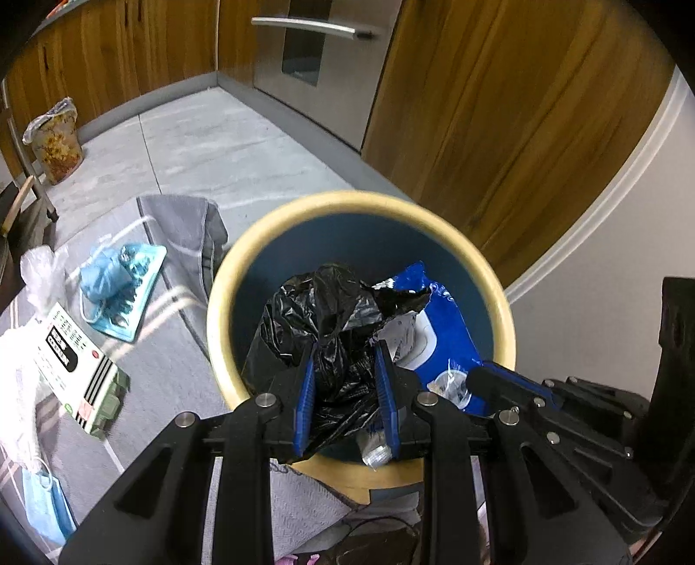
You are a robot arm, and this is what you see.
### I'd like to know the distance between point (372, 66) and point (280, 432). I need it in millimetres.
591

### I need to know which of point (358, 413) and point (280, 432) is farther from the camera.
point (358, 413)

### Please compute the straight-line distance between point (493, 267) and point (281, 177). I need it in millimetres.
552

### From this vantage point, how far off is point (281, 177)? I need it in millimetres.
653

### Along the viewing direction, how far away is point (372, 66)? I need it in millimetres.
402

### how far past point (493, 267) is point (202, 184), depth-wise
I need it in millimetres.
150

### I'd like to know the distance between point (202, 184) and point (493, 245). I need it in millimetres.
697

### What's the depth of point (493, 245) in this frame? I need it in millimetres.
429

